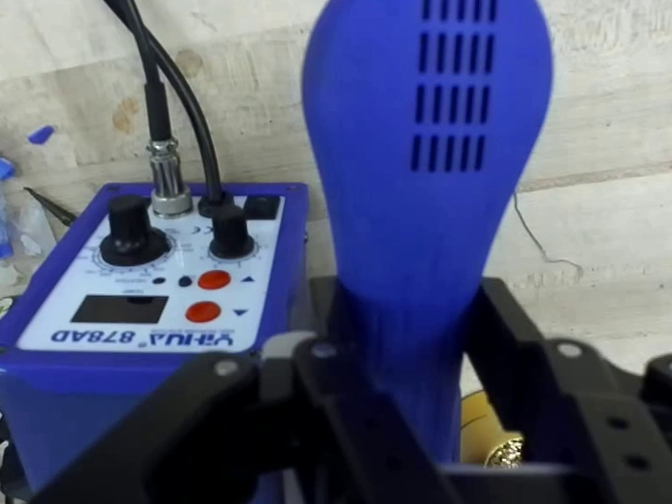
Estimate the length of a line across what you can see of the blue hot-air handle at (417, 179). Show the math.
Actual size ~ 4.3 cm
Opposite edges: (315, 153), (506, 203)
Size in the image = sqrt((506 - 315)**2 + (203 - 153)**2) = 197 px
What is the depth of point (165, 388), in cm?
11.2
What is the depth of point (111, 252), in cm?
25.6
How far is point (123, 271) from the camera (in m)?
0.252
